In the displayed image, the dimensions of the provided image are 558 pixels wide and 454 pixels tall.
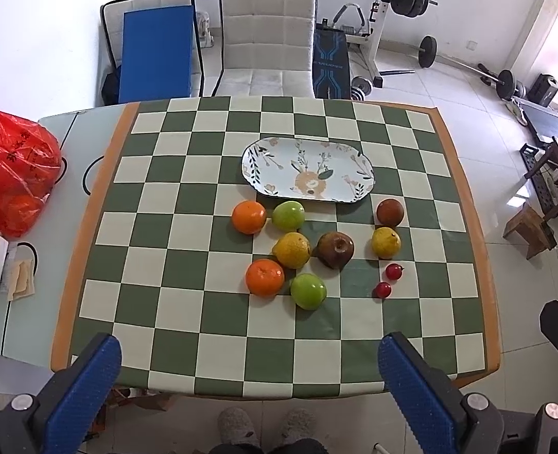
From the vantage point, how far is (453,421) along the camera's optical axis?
64 mm

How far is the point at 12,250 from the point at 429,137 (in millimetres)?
1045

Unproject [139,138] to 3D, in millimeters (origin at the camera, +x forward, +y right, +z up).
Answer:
(670, -322, 211)

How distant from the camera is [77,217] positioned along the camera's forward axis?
56.5 centimetres

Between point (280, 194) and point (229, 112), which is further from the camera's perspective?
point (229, 112)

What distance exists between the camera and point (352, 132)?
0.716 metres

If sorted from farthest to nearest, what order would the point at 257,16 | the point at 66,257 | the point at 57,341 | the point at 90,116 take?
the point at 257,16, the point at 90,116, the point at 66,257, the point at 57,341

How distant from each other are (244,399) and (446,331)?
383 mm

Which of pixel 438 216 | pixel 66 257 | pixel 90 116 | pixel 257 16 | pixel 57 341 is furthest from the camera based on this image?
pixel 257 16

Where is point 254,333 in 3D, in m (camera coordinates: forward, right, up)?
(0.490, -0.038, -0.171)

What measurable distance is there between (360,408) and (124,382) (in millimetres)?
936

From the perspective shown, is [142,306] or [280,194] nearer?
[142,306]

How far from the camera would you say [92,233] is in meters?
0.548

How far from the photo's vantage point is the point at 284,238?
0.520 m

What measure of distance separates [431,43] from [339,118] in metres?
2.020

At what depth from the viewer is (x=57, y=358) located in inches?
16.76

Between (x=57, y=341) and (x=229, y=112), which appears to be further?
(x=229, y=112)

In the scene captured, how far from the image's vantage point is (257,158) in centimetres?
64.1

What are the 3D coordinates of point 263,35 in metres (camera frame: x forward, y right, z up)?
(1.151, -0.048, 0.803)

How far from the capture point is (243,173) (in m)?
0.601

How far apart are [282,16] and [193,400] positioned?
1.534 m

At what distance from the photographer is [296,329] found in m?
0.498

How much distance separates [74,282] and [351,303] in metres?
0.512
